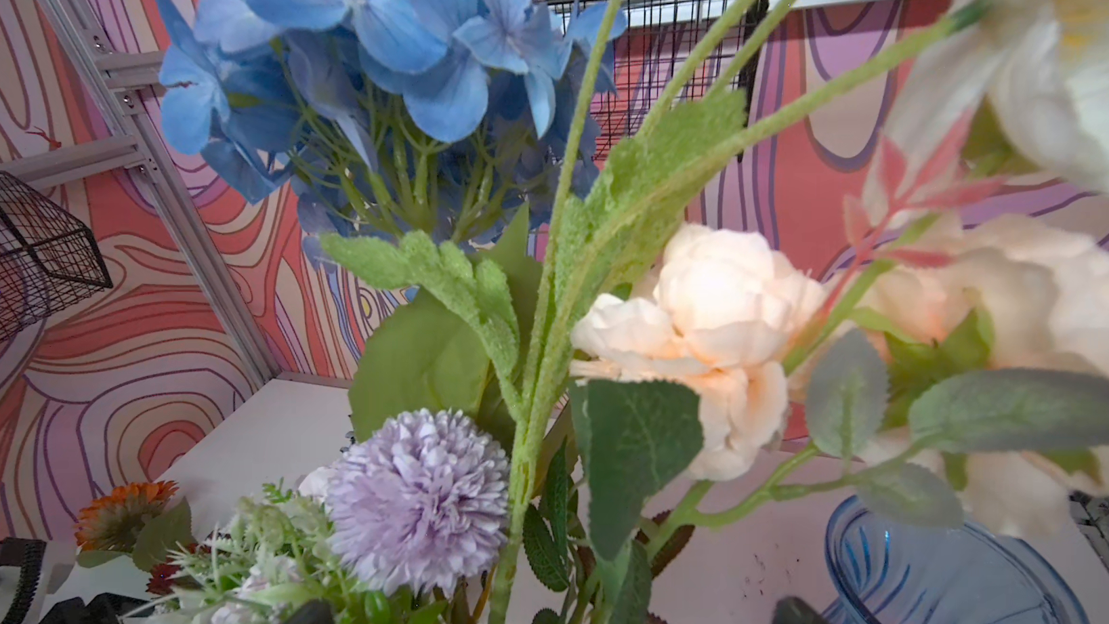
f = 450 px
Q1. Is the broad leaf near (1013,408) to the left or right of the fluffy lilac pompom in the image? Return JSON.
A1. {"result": "right"}

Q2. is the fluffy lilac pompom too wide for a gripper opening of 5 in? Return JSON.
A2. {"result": false}

